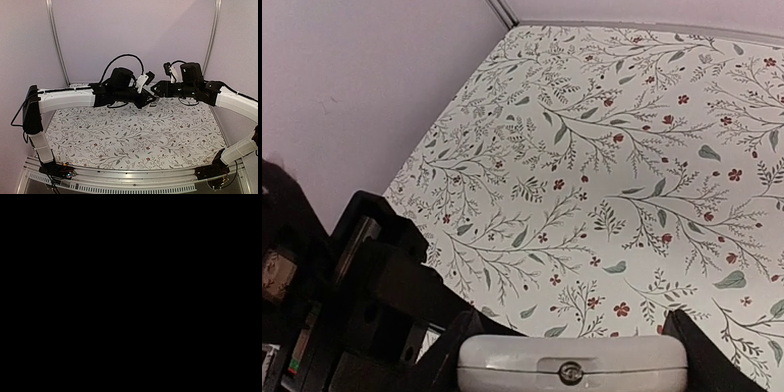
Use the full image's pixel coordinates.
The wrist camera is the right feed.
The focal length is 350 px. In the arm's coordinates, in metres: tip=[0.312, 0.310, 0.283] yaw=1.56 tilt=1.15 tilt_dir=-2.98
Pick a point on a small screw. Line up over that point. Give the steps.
Small screw: pixel (572, 370)
Where the gripper would land: (676, 364)
Gap right in the picture ≈ 0.011 m (measured in the arm's xy plane; from this camera angle, the point appears left of the landing spot)
Gap up in the picture ≈ -0.014 m
Picture right, in the arm's axes = (cos(yaw), sin(yaw)) = (cos(1.56), sin(1.56)) = (0.011, 1.000)
Picture up, in the arm's axes = (-sin(yaw), cos(yaw)) = (-1.000, 0.011)
Move = gap right × picture right + gap up × picture up = 0.011 × (0.011, 1.000) + (-0.014) × (-1.000, 0.011) = (0.014, 0.011) m
New position = tip + move = (0.312, 0.310) + (0.014, 0.011) = (0.326, 0.321) m
Distance to move = √(0.014² + 0.011²) = 0.018 m
Lined up before moving (within 0.02 m)? 0.018 < 0.02, so yes
